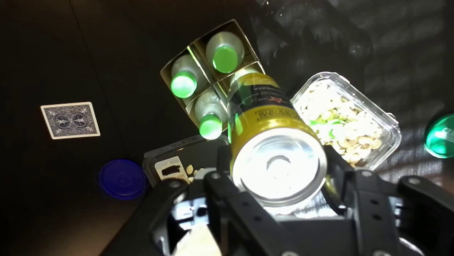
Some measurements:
<question>Sorting by position in the frame with the lowest in the image listed first, which of the blue lid or the playing card @ (71, 120) comes first?</question>
<answer>The blue lid.</answer>
<question>Treating the image as a 2D array with row 0 at the bottom, is the blue lid in a higher-numbered row than the playing card @ (71, 120)?</question>
<answer>No.</answer>
